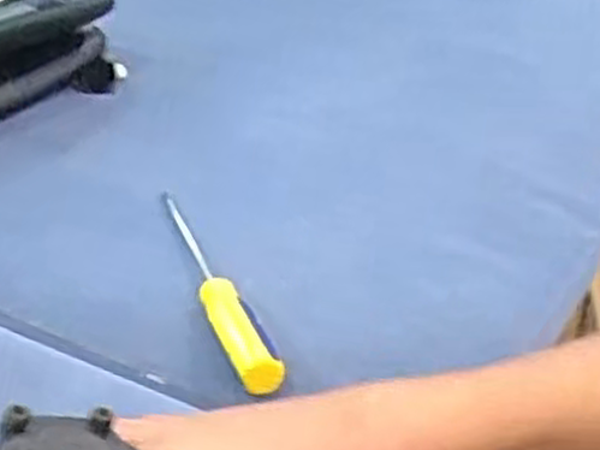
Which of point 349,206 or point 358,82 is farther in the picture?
point 358,82

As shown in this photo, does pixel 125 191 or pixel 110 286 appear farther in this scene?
pixel 125 191

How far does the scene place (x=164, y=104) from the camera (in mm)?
1032

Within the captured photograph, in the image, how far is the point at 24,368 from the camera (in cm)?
64.5

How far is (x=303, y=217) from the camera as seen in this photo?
2.674 feet

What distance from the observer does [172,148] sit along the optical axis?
937 mm

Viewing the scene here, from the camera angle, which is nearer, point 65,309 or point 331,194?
point 65,309

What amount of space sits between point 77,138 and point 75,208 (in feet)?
0.544

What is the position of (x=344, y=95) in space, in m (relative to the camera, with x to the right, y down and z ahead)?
(0.049, -0.148, 1.122)

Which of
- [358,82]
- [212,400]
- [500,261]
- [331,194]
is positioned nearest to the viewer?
[212,400]

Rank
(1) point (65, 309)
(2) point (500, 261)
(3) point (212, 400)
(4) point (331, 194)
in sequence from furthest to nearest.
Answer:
(4) point (331, 194), (2) point (500, 261), (1) point (65, 309), (3) point (212, 400)

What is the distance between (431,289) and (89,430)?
458 mm

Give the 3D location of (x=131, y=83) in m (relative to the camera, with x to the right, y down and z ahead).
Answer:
(-0.196, -0.163, 1.108)

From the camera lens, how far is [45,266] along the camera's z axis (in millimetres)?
745

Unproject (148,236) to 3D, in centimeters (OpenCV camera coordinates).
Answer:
(-12.8, 1.0, 79.5)

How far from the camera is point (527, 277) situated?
76.7 cm

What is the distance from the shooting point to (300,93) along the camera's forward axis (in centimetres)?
110.2

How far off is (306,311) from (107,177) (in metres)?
0.300

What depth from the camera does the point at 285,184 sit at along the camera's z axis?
86.4 cm

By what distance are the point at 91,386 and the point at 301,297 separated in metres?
0.169

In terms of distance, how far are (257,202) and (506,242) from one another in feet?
0.685

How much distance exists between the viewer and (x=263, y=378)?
0.589 m

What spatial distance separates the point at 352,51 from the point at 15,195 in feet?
1.873
